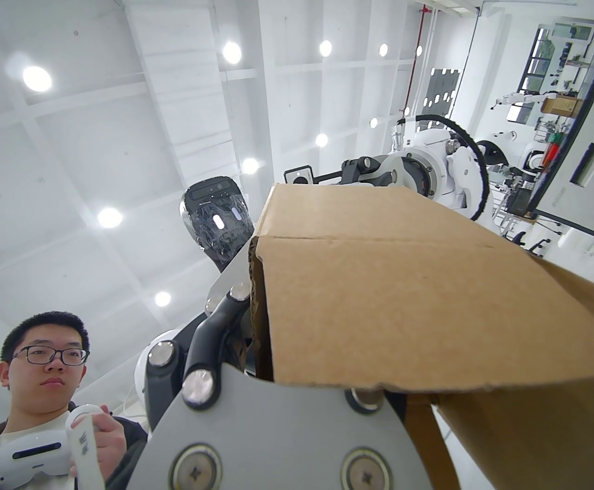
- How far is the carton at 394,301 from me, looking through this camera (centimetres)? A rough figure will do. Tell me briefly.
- The carton at 394,301 has a depth from the camera of 7 cm.
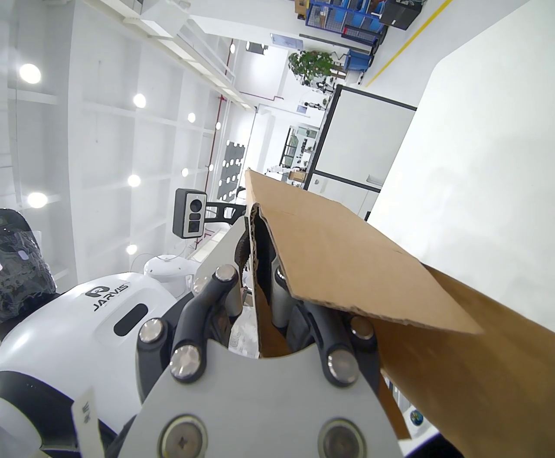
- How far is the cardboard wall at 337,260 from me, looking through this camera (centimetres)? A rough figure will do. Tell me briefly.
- The cardboard wall at 337,260 has a depth from the camera of 9 cm.
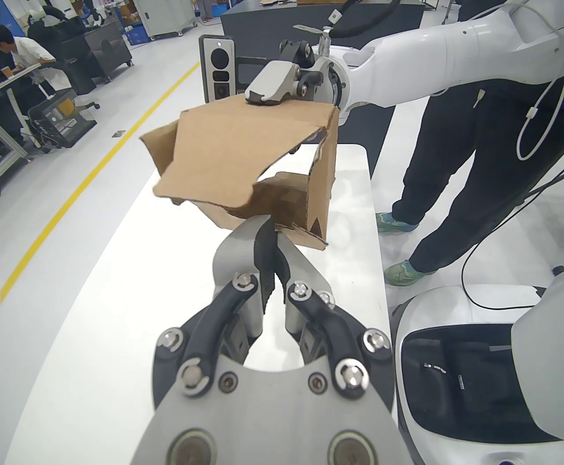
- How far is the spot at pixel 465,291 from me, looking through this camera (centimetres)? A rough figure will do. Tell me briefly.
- The spot at pixel 465,291 has a depth from the camera of 64 cm.
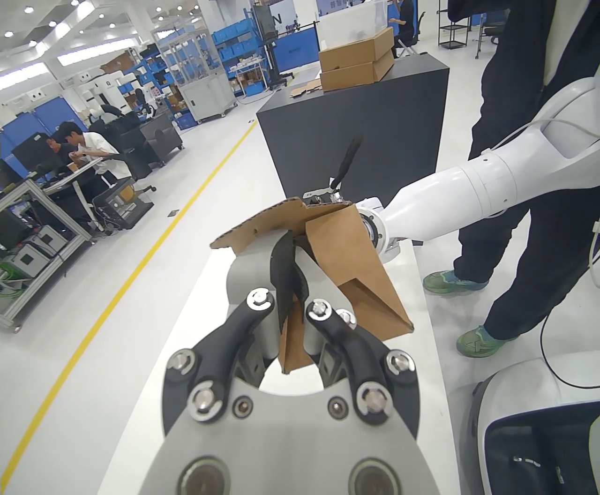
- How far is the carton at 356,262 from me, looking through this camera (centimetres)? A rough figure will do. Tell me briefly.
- The carton at 356,262 has a depth from the camera of 12 cm.
